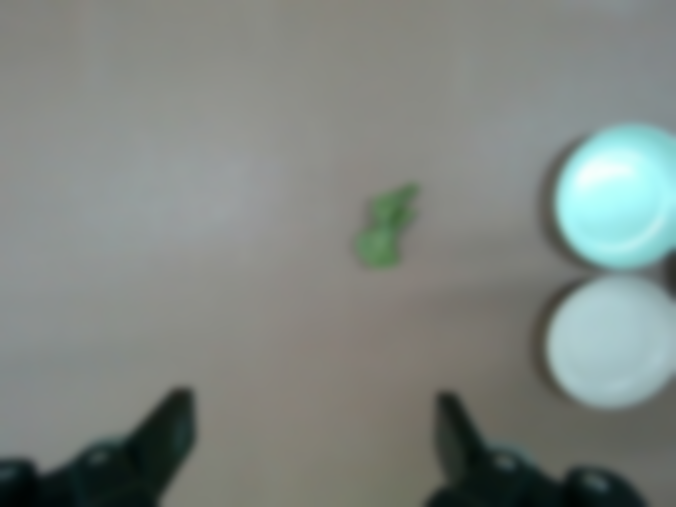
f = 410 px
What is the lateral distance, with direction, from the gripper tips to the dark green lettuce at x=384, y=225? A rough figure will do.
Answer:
Right by 7 cm.
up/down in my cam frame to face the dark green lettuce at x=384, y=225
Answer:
Up.
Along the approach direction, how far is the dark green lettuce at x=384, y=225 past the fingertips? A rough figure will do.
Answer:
41 cm.
